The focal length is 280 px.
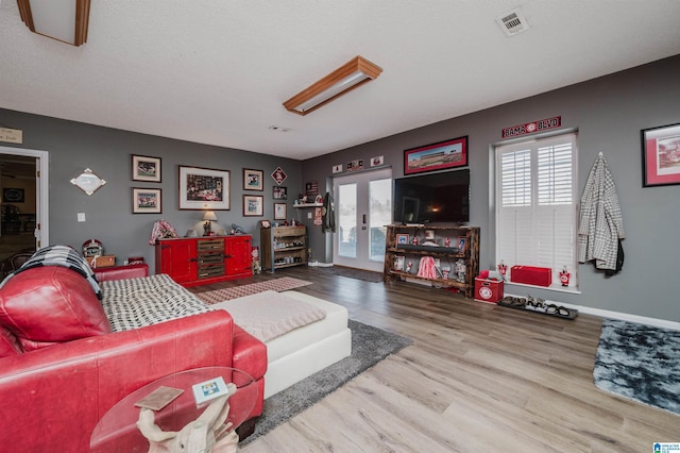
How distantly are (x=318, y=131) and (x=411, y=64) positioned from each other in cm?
238

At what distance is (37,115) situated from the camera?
399 cm

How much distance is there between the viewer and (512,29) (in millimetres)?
2305

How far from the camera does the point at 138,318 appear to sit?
161cm

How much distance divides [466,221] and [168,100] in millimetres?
4459

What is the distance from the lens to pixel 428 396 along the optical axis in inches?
70.3

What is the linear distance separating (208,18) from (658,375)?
4240 millimetres

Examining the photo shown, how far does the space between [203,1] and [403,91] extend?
227 centimetres

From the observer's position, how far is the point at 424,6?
2051mm

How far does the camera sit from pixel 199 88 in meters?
3.26

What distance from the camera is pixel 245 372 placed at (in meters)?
1.27

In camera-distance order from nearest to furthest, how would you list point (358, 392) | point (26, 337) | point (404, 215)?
point (26, 337), point (358, 392), point (404, 215)

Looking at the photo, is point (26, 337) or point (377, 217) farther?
point (377, 217)

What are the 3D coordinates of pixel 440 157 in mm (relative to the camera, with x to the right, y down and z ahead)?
(1648, -1125, 4535)

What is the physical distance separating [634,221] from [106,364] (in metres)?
4.52

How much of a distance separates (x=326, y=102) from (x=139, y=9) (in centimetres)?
193

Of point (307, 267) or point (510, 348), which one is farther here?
point (307, 267)

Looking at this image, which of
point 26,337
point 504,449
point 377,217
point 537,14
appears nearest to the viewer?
point 26,337

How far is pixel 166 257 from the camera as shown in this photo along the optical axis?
4.66m

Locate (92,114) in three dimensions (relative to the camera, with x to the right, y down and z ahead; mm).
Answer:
(-3576, -1622, 4000)

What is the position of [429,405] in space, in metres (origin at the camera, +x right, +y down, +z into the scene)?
(0.55, 1.10, 1.70)

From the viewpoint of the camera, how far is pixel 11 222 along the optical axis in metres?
6.78
